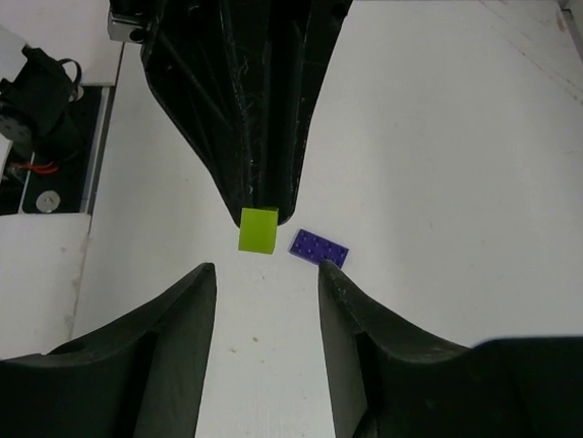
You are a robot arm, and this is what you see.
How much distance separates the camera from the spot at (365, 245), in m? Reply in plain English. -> The image puts the spot at (365, 245) at a depth of 0.489 m.
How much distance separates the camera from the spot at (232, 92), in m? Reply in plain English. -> In this image, the depth of the spot at (232, 92) is roughly 0.139 m.
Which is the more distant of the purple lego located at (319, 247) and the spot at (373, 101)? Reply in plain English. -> Between the purple lego located at (319, 247) and the spot at (373, 101), the object deeper in the scene is the spot at (373, 101).
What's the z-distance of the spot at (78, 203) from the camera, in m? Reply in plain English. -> The z-distance from the camera to the spot at (78, 203) is 0.501 m.
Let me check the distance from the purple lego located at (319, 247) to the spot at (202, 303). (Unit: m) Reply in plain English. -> Measured point to point, the purple lego located at (319, 247) and the spot at (202, 303) are 0.358 m apart.
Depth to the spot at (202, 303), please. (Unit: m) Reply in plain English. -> The spot at (202, 303) sits 0.128 m from the camera.
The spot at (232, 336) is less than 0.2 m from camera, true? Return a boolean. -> False
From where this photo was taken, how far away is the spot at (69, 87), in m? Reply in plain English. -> From where the picture was taken, the spot at (69, 87) is about 0.448 m away.
